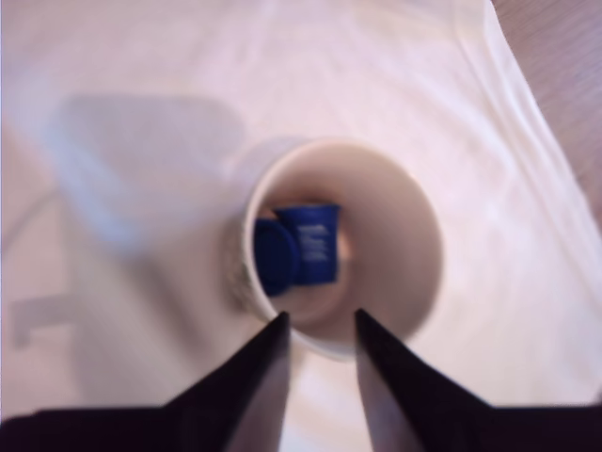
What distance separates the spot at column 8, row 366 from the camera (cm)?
Its depth is about 20.8 centimeters.

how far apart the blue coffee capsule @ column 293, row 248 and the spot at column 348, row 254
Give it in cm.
Close to 4.9 centimeters.

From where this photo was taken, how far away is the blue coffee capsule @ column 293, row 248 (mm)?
The blue coffee capsule @ column 293, row 248 sits about 249 millimeters away.

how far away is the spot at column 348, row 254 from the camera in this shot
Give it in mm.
Its depth is about 281 millimeters.

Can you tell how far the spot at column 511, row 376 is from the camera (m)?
Looks like 0.302 meters.

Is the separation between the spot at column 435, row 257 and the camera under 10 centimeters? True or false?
false

